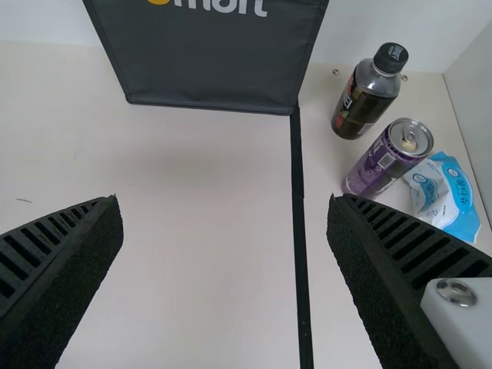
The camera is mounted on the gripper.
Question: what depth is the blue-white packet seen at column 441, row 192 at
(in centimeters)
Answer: 42.4 centimeters

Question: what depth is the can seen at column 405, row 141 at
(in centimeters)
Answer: 35.3 centimeters

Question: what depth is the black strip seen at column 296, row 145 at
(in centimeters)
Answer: 51.8 centimeters

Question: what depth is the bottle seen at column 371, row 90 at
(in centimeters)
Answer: 42.3 centimeters

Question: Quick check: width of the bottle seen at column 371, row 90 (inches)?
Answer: 2.8 inches

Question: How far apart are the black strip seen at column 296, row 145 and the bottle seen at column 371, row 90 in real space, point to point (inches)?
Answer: 5.8 inches

